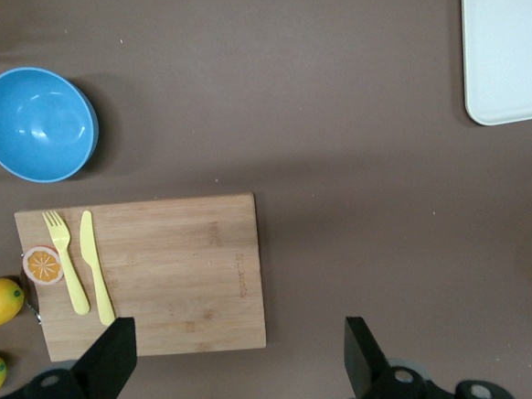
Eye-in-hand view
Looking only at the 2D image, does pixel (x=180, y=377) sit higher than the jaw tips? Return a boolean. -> False
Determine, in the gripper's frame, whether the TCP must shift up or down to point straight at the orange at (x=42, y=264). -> Down
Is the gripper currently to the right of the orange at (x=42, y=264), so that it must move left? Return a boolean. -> True
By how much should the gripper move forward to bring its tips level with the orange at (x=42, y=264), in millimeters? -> About 325 millimeters
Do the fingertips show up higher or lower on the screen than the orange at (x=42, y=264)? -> Lower
